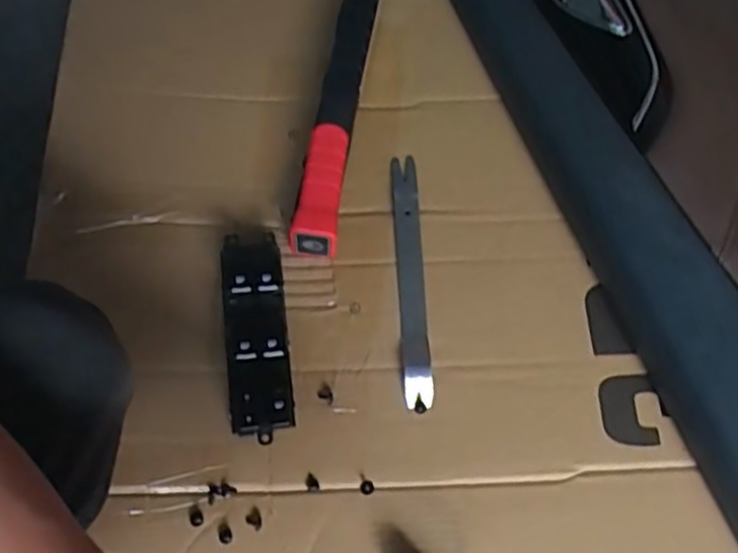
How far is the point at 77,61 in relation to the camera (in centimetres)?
70.1

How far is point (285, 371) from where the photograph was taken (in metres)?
0.561

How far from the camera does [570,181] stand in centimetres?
67.5

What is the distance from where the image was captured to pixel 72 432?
14.72 inches

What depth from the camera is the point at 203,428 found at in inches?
22.90

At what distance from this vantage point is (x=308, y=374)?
61.2cm

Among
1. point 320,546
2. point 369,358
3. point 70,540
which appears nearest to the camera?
point 70,540

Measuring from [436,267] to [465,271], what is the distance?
1.05 inches

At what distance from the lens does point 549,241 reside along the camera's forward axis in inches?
26.36

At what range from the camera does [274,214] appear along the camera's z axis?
0.671 m

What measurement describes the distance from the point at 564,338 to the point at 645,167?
167 millimetres

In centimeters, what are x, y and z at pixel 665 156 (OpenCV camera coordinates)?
(25.6, -10.4, 63.2)

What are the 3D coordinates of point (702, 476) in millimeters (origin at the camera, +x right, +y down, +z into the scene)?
(261, 157, 575)

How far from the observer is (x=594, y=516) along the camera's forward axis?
56.7 centimetres

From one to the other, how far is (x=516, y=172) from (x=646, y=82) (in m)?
0.141

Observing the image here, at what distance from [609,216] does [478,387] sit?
19.3 centimetres

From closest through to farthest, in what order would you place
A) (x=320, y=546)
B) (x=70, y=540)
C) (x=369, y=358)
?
(x=70, y=540) < (x=320, y=546) < (x=369, y=358)

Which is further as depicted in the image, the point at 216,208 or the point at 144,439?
the point at 216,208

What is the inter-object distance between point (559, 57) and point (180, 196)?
38.4 cm

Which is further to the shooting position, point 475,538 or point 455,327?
point 455,327

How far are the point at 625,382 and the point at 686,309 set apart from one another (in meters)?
0.079

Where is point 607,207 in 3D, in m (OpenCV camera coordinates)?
(0.212, -0.062, 0.651)
